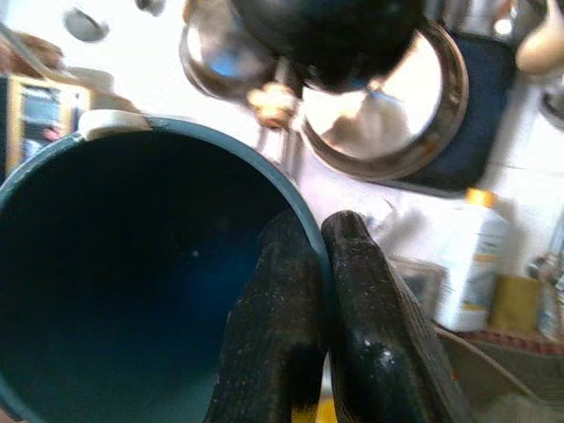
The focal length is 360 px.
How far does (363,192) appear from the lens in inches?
25.26

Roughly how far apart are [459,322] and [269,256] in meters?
0.579

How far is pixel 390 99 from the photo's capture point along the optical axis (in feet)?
1.772

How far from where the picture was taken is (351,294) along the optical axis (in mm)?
61

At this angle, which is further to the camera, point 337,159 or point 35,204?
point 337,159

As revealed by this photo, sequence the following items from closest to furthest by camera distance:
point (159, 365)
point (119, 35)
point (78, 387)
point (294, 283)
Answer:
1. point (294, 283)
2. point (78, 387)
3. point (159, 365)
4. point (119, 35)

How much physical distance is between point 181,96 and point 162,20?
0.466ft

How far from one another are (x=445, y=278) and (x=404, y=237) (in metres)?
0.102

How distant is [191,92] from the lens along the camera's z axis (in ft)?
2.194

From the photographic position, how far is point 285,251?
0.071m

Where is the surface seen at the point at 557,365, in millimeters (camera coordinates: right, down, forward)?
(423, 244, 545)

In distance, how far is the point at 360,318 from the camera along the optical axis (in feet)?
0.187

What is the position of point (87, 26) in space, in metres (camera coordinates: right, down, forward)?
(-0.359, -0.333, 0.663)

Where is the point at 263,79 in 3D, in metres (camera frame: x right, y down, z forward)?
(-0.027, -0.196, 0.555)

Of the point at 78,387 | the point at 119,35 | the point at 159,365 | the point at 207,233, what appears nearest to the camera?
the point at 78,387

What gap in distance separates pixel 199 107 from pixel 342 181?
299 mm

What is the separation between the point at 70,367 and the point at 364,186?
23.19 inches

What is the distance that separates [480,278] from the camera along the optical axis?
0.545 metres

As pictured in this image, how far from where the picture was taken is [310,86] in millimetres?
586

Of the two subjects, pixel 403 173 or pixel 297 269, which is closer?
pixel 297 269

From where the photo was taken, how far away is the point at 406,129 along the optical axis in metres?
0.536

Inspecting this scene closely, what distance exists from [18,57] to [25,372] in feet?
2.143
